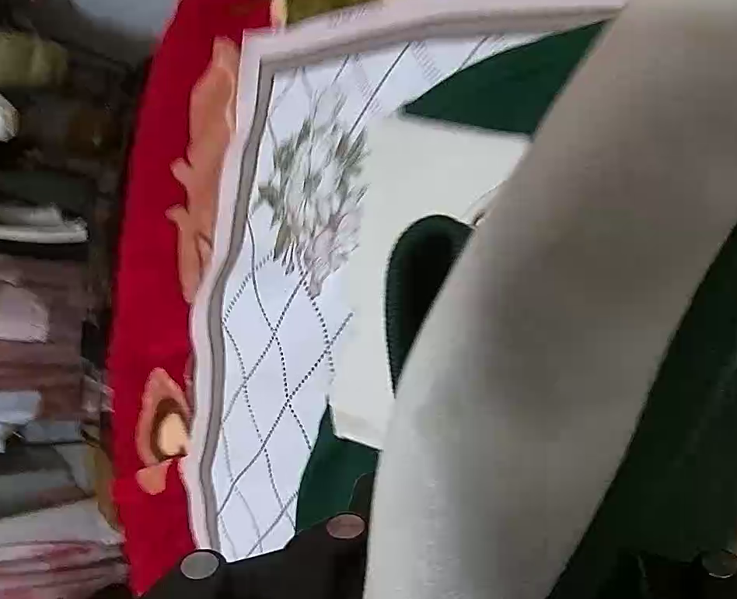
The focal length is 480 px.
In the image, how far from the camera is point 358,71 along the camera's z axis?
0.271 m

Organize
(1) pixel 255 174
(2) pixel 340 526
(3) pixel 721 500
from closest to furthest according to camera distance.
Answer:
(2) pixel 340 526, (3) pixel 721 500, (1) pixel 255 174

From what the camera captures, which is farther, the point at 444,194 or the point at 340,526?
the point at 444,194

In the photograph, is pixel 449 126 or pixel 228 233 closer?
pixel 449 126

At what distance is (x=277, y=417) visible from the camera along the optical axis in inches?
11.18

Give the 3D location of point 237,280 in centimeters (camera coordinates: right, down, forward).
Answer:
(-9.0, -1.3, 32.3)

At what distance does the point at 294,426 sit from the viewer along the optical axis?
0.275 meters

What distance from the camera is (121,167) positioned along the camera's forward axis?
1.519 m

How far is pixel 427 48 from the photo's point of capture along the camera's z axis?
0.788ft

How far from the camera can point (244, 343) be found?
311 millimetres

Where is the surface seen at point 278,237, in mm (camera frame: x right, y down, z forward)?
(-57, -39, 300)

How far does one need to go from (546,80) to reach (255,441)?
0.265 meters

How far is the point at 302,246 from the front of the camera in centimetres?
28.4

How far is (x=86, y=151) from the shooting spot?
4.737 feet

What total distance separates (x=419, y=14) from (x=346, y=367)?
0.203 m

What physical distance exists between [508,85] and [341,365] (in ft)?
0.524

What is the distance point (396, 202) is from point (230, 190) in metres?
0.162

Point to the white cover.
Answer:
(274, 342)
